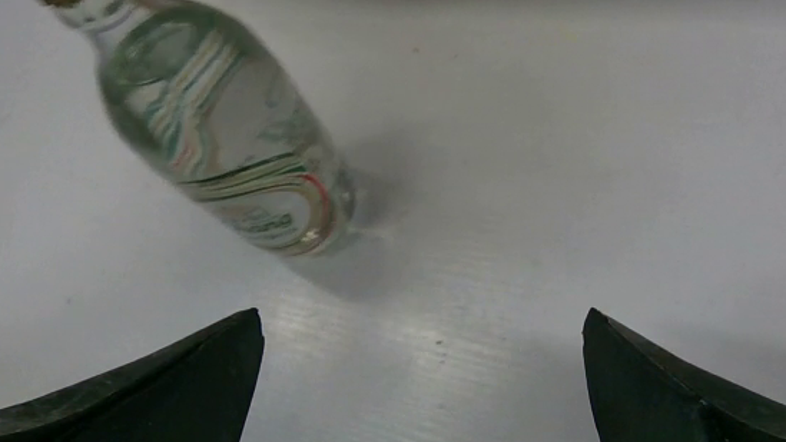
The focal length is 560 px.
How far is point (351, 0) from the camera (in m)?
0.36
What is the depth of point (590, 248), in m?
0.27
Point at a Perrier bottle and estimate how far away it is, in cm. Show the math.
Pixel: (196, 95)
Endpoints: (131, 145), (247, 29)
Size in pixels = sqrt((247 - 131)**2 + (145 - 29)**2) = 164 px
Physical size ~ 5.8 cm
Depth = focal length * physical size / size in pixels = 560 * 5.8 / 164 = 19.8 cm
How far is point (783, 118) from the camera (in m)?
0.27
